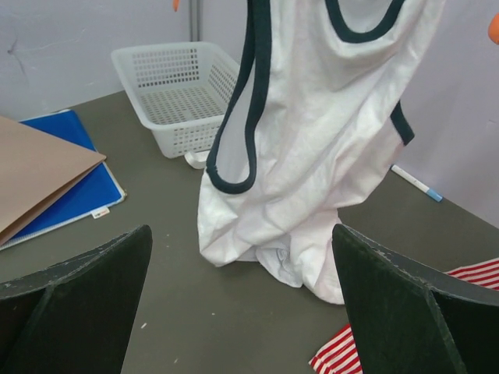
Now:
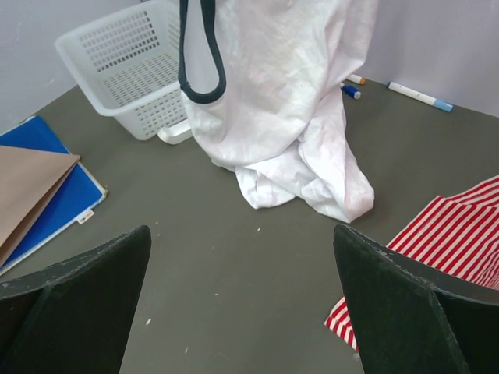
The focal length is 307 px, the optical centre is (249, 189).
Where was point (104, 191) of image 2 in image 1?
[124, 194]
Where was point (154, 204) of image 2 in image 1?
[169, 217]
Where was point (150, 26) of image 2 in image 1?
[195, 61]
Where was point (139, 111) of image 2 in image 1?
[177, 132]
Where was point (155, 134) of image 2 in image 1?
[181, 155]
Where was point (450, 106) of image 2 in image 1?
[440, 197]
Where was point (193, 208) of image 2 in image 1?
hidden
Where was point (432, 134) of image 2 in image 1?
[422, 217]
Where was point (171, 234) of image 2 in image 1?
[180, 248]
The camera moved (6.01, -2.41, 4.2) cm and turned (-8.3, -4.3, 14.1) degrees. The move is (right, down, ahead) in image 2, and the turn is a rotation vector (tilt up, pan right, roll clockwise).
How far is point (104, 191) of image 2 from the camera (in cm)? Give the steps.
Match in image 1: (124, 194)
Lens distortion: small
Corrected for the turn = (124, 194) rotated by (8.3, 4.3, -14.1) degrees = (149, 177)
Disparity in x = 149 - 104 = 45 px
Pixels from centre = 149 - 249 = -100 px
Depth = (focal length * move right - pixels from centre * move ahead) / disparity = (307 * 6.01 - (-100) * 4.2) / 45 = (1845.07 - (-420)) / 45 = 2265.07 / 45 = 50.3 cm
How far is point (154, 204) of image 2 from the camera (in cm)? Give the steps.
Match in image 1: (169, 217)
Lens distortion: small
Corrected for the turn = (169, 217) rotated by (8.3, 4.3, -14.1) degrees = (197, 188)
Disparity in x = 197 - 154 = 43 px
Pixels from centre = 197 - 249 = -52 px
Depth = (focal length * move right - pixels from centre * move ahead) / disparity = (307 * 6.01 - (-52) * 4.2) / 43 = (1845.07 - (-218.4)) / 43 = 2063.47 / 43 = 48.0 cm
